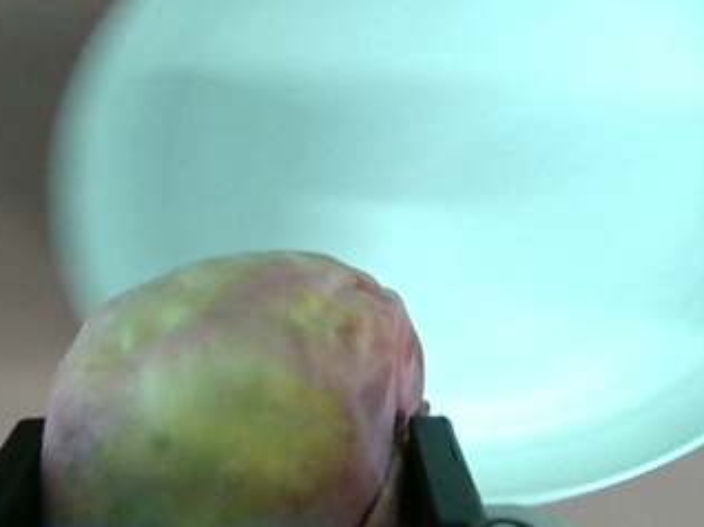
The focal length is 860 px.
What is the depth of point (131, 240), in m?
0.264
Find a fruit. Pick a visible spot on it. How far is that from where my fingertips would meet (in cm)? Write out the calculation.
Where the fingertips would meet: pixel (234, 457), depth ≈ 16.4 cm
Fruit: pixel (233, 401), depth ≈ 12.5 cm
Forward = object depth - fingertip depth = 12.5 - 16.4 = -3.9 cm
Right of the fingertips ≈ 0.2 cm
Down from the fingertips ≈ -2.2 cm
Distance = √(forward² + right² + down²) = √((-3.9)² + 0.2² + (-2.2)²) = 4.5 cm
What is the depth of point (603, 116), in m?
0.242
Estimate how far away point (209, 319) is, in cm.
13.6
